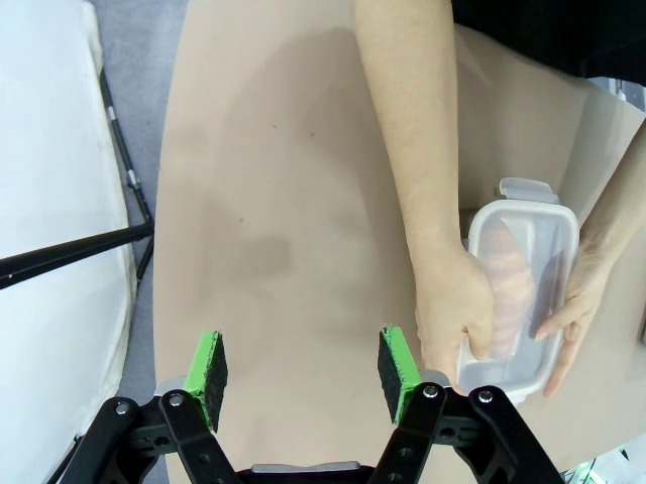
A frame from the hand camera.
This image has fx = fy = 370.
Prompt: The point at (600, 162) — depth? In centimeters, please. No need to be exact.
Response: Around 35 centimeters.

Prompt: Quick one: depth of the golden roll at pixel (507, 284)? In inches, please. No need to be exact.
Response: Roughly 12 inches.

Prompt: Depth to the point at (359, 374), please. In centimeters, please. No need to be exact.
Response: I'd estimate 35 centimeters.

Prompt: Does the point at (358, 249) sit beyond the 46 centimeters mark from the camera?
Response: No.

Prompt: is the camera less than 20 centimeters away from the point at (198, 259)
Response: No.

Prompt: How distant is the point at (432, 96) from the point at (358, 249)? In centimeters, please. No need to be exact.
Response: Around 16 centimeters.

